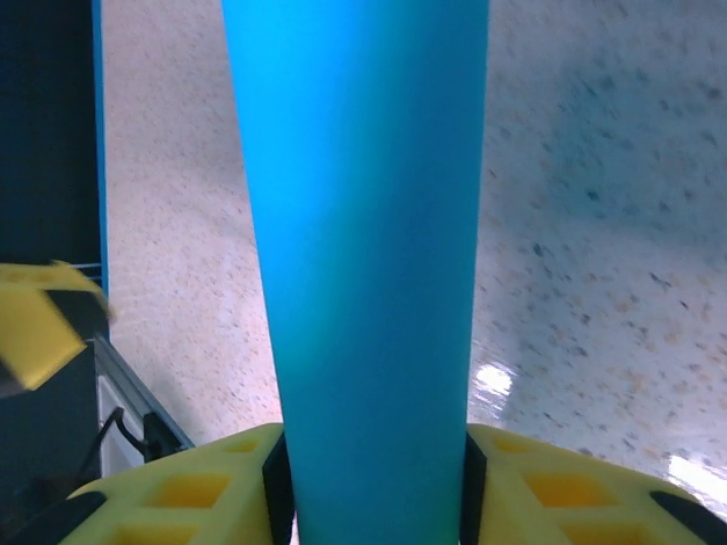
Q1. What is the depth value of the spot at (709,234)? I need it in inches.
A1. 5.0 in

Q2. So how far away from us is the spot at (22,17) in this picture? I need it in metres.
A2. 0.492 m

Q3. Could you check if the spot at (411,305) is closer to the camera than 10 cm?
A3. Yes

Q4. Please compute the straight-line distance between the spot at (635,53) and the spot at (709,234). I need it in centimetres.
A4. 5.9 cm

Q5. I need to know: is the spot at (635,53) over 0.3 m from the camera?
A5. No

